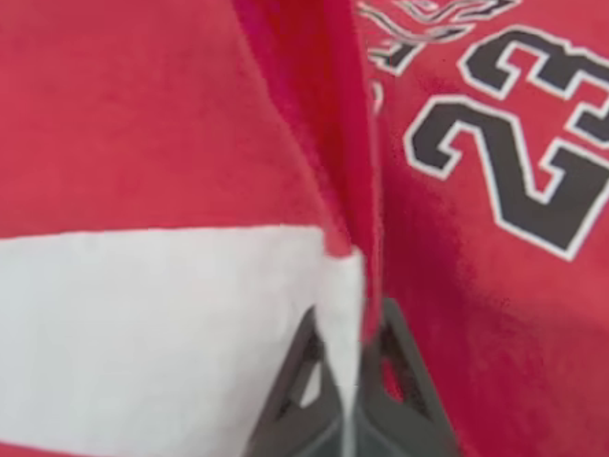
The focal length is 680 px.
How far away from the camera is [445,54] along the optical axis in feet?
0.388

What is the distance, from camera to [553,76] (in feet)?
0.367

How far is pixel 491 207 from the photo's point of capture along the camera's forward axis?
103 mm

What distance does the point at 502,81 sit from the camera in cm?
11.3

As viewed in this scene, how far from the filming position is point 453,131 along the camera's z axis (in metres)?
0.110

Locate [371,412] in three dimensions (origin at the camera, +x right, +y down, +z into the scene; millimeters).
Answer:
(8, 22, 78)

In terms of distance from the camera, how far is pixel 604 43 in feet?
0.376

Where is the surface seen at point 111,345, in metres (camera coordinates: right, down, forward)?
(-0.034, 0.021, 0.120)

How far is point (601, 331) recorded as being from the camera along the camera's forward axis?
0.305 ft

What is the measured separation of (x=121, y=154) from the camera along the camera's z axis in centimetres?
13.4

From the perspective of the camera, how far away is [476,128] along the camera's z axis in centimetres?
10.9

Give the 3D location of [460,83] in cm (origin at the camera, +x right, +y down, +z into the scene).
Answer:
(2.6, -2.4, 11.4)
